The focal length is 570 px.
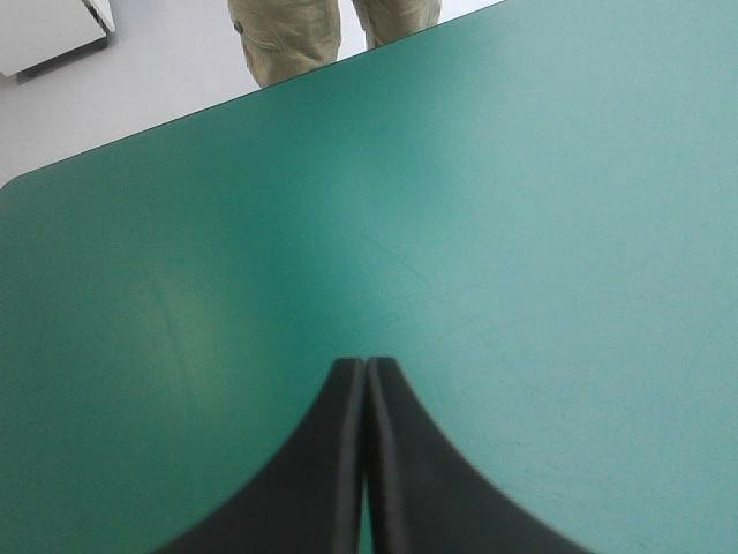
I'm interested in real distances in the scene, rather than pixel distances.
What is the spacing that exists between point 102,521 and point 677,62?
683mm

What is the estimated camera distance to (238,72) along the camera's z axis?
77.06 inches

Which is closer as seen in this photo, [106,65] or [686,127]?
[686,127]

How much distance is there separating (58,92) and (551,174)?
2.073 metres

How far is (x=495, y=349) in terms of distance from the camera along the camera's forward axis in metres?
0.477

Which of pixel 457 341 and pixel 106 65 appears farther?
pixel 106 65

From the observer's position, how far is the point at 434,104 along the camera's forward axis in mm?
623

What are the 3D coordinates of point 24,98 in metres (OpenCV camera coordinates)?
(-1.243, -0.550, 2.111)

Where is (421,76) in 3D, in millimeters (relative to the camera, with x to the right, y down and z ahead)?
(65, -195, 647)

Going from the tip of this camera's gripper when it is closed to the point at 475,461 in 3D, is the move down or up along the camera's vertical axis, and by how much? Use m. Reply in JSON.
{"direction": "down", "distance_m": 0.131}

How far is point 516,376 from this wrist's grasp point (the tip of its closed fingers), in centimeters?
37.1

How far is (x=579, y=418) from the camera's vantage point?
1.441 feet

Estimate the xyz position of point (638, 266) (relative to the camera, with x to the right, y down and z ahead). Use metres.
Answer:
(0.232, 0.015, 0.487)

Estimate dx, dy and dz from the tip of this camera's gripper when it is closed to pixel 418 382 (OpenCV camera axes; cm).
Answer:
(4.3, 8.1, 35.8)

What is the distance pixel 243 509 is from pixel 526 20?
2.247ft

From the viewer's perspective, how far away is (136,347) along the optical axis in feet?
1.808

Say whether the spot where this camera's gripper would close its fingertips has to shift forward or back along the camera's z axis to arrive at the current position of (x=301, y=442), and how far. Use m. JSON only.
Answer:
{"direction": "back", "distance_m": 0.036}

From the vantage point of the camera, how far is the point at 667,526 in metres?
0.395

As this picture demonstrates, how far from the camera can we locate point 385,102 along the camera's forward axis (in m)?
0.640

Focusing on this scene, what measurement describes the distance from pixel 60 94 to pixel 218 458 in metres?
2.020

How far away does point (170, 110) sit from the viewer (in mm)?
1939

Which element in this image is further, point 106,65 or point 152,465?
point 106,65

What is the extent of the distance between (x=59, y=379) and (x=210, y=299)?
0.524 feet

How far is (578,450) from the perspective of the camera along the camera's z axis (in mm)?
428

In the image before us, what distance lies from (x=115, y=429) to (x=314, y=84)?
16.66 inches
